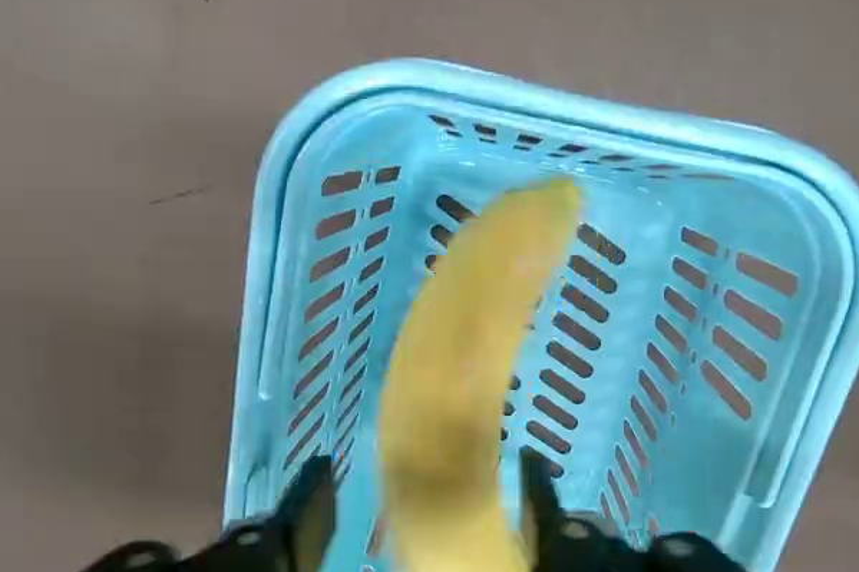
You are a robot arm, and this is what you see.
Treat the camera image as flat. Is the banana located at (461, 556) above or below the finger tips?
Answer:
The banana located at (461, 556) appears below the finger tips in the camera image.
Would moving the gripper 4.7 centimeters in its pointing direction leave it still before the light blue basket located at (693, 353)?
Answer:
Yes
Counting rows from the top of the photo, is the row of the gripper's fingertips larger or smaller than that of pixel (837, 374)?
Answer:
The row number is larger for the gripper's fingertips.
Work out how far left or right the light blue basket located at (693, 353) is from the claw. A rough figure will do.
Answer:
Roughly 0.12 meters right.
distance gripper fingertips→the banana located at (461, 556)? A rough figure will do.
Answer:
0.03 meters, roughly.
